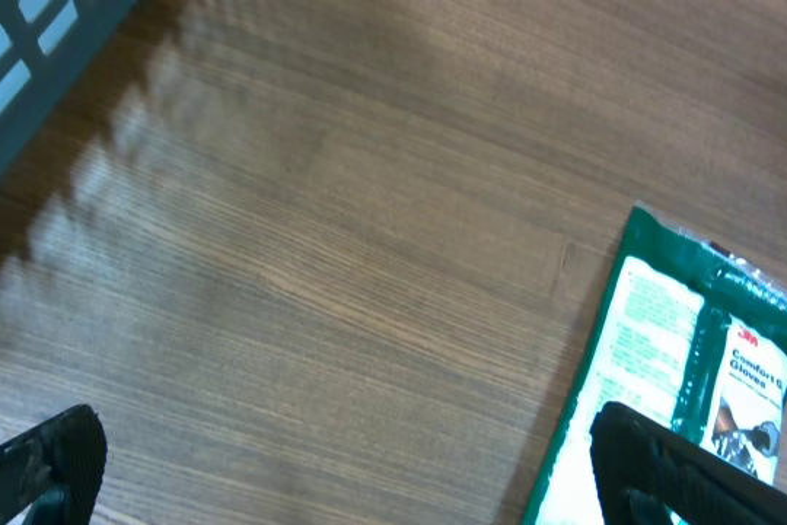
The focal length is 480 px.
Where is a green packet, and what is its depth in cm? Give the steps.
Pixel: (694, 337)
Endpoints: (580, 364), (778, 434)
Span in the image = sqrt((778 - 580)^2 + (434 - 364)^2) = 210 px
Real span ≈ 12.3 cm
Distance = focal length * real span / span in the image = 480 * 12.3 / 210 = 28.1 cm
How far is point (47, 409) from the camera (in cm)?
21.9
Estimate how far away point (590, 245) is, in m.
0.295
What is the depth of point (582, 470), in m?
0.085
